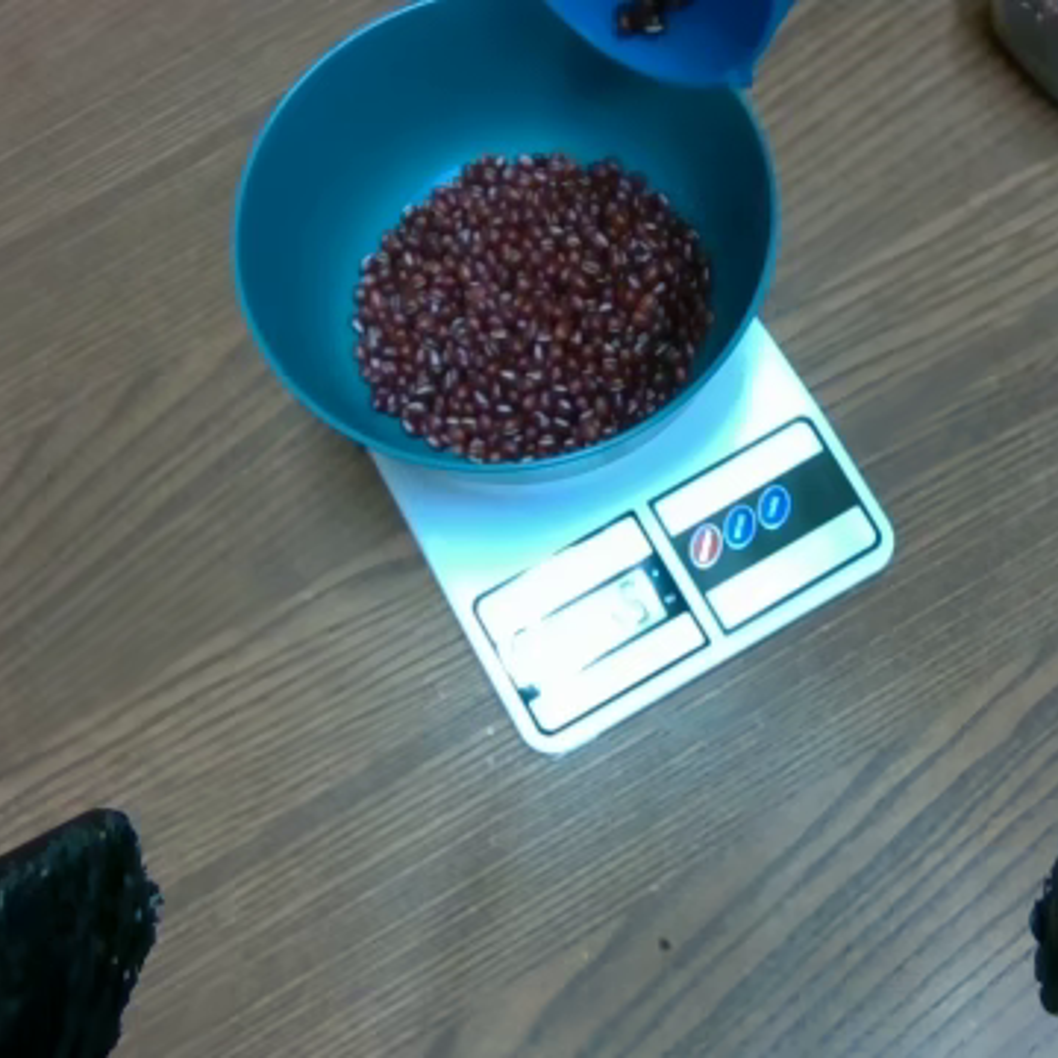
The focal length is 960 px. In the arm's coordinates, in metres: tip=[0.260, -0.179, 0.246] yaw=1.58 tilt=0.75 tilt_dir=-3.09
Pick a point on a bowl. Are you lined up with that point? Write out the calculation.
Bowl: at (465, 77)
Going straight down, the gripper lands at: (641, 834)
Error right in the picture: about -0.061 m
Error up in the picture: about 0.254 m
Picture right, in the arm's axes = (cos(yaw), sin(yaw)) = (cos(1.58), sin(1.58)) = (-0.009, 1.000)
Picture up, in the arm's axes = (-sin(yaw), cos(yaw)) = (-1.000, -0.009)
Move = error right * picture right + error up * picture up = -0.061 * (-0.009, 1.000) + 0.254 * (-1.000, -0.009) = (-0.253, -0.063) m
Goal = tip + move = (0.260, -0.179) + (-0.253, -0.063) = (0.007, -0.242) m
Distance to move = sqrt((-0.253)^2 + (-0.063)^2) = 0.261 m
Lined up (within 0.02 m)? 0.261 >= 0.02, so no
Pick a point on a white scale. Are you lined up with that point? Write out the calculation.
White scale: at (621, 571)
Going straight down, the gripper lands at: (641, 834)
Error right in the picture: about -0.007 m
Error up in the picture: about 0.090 m
Picture right, in the arm's axes = (cos(yaw), sin(yaw)) = (cos(1.58), sin(1.58)) = (-0.009, 1.000)
Picture up, in the arm's axes = (-sin(yaw), cos(yaw)) = (-1.000, -0.009)
Move = error right * picture right + error up * picture up = -0.007 * (-0.009, 1.000) + 0.090 * (-1.000, -0.009) = (-0.090, -0.008) m
Goal = tip + move = (0.260, -0.179) + (-0.090, -0.008) = (0.170, -0.187) m
Distance to move = sqrt((-0.090)^2 + (-0.008)^2) = 0.090 m
Lined up (within 0.02 m)? 0.090 >= 0.02, so no
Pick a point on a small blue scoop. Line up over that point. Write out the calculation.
Small blue scoop: at (706, 54)
Going straight down, the gripper lands at: (641, 834)
Error right in the picture: about 0.022 m
Error up in the picture: about 0.236 m
Picture right, in the arm's axes = (cos(yaw), sin(yaw)) = (cos(1.58), sin(1.58)) = (-0.009, 1.000)
Picture up, in the arm's axes = (-sin(yaw), cos(yaw)) = (-1.000, -0.009)
Move = error right * picture right + error up * picture up = 0.022 * (-0.009, 1.000) + 0.236 * (-1.000, -0.009) = (-0.236, 0.020) m
Goal = tip + move = (0.260, -0.179) + (-0.236, 0.020) = (0.024, -0.159) m
Distance to move = sqrt((-0.236)^2 + 0.020^2) = 0.237 m
Already lined up (within 0.02 m)? 0.237 >= 0.02, so no
